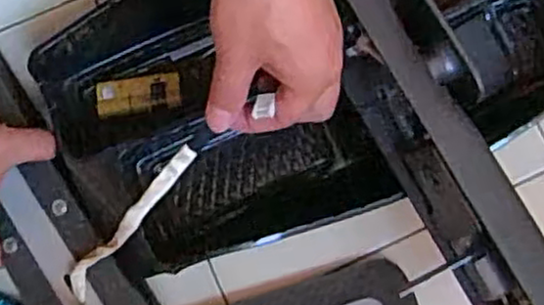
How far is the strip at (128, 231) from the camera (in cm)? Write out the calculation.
Edges: (188, 145), (73, 296)
Real size ≈ 12.5 cm
Size in the image = √((188 − 73)² + (296 − 145)²) = 190 px
Focal length ≈ 720 px
Distance from the camera = focal length × real size ÷ size in the image = 720 × 12.5 ÷ 190 = 47.4 cm
